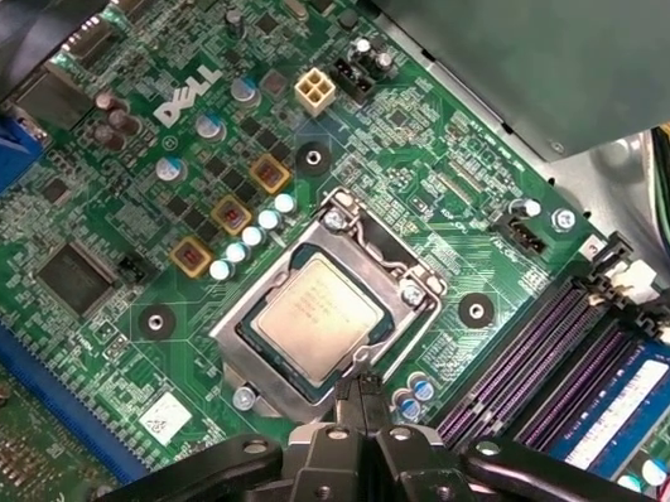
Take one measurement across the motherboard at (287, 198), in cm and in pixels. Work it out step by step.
Physical size ≈ 16.0 cm
Edge pixels: (82, 406), (420, 65)
Size in the image = √((420 − 82)² + (406 − 65)²) = 480 px
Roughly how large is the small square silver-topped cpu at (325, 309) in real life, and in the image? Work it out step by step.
Physical size ≈ 3.2 cm
Edge pixels: (283, 355), (351, 283)
Size in the image = √((351 − 283)² + (355 − 283)²) = 99 px
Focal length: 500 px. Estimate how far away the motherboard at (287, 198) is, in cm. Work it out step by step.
Depth = focal length × physical size ÷ size in the image = 500 × 16.0 ÷ 480 = 16.7 cm
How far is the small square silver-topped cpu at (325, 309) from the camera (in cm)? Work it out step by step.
Depth = focal length × physical size ÷ size in the image = 500 × 3.2 ÷ 99 = 16.2 cm
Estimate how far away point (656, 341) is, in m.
0.15
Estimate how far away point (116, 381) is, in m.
0.16
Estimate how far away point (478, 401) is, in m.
0.16
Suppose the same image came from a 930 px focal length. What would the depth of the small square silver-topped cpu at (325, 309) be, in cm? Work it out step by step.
Depth = focal length × physical size ÷ size in the image = 930 × 3.2 ÷ 99 = 30.1 cm
